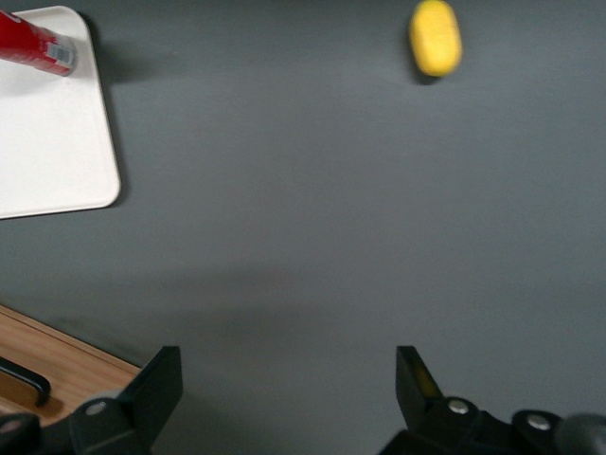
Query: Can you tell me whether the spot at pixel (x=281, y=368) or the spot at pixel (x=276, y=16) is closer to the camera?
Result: The spot at pixel (x=276, y=16) is nearer the lens.
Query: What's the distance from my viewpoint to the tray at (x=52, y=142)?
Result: About 516 millimetres.
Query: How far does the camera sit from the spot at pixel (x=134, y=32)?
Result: 486 millimetres or so.
